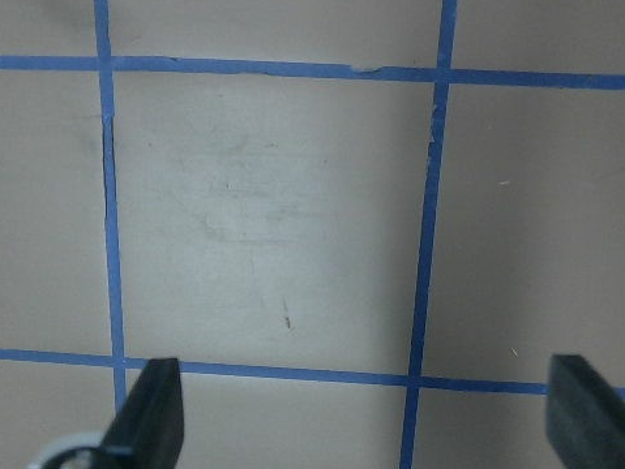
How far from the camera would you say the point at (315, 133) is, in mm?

439 mm

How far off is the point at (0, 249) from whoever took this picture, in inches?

19.0 in

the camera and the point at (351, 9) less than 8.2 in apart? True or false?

False

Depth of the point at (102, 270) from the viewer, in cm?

48.0 cm

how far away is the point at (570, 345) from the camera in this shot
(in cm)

47.0 cm

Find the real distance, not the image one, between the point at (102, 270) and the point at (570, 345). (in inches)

14.5 in

